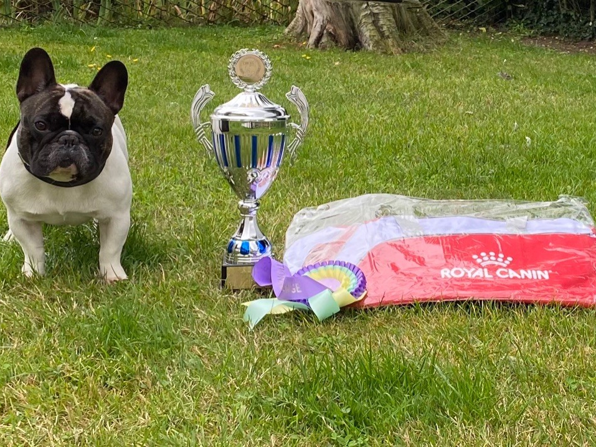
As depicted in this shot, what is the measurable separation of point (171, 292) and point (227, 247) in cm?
26

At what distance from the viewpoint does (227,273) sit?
2.53m

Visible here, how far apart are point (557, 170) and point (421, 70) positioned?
4028mm

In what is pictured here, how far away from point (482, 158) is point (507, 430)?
2821mm

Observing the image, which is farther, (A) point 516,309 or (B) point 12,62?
(B) point 12,62

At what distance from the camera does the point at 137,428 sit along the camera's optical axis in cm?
173

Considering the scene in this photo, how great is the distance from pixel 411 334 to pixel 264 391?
557 millimetres

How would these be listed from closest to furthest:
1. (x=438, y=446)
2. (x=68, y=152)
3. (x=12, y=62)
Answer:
(x=438, y=446) → (x=68, y=152) → (x=12, y=62)

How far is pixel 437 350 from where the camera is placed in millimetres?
2090

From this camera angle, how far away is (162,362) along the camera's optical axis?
205 cm

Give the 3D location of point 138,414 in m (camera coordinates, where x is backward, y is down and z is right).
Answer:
(-1.80, 0.49, -0.41)

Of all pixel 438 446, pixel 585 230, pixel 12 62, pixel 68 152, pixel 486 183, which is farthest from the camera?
pixel 12 62

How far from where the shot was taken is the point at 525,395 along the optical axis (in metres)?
1.85

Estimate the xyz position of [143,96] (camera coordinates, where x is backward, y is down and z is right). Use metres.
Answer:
(-6.02, -1.10, -1.33)

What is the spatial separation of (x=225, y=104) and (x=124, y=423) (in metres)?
1.23

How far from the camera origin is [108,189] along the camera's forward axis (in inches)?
94.6

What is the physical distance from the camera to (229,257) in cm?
257

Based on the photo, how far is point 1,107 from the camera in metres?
5.20

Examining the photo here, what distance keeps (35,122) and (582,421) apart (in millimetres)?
1811

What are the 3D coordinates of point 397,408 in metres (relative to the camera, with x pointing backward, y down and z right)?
(-1.77, 0.47, 0.25)

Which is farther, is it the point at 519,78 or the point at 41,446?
the point at 519,78

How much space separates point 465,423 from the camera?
1.73m

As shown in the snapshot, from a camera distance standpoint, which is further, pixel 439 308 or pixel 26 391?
pixel 439 308
